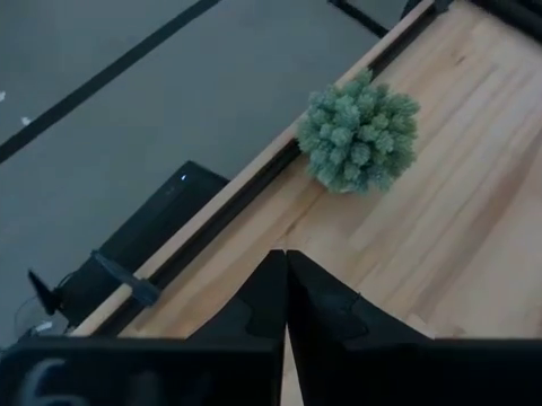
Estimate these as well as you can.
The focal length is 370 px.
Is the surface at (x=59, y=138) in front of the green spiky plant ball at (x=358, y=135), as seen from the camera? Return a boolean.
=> false
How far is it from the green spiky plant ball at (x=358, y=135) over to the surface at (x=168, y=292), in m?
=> 0.300 meters
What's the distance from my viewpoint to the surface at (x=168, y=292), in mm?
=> 458 millimeters
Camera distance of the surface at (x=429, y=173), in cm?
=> 55.0 centimeters
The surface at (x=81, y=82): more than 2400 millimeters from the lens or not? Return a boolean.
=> false
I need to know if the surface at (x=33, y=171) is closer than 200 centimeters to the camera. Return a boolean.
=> true
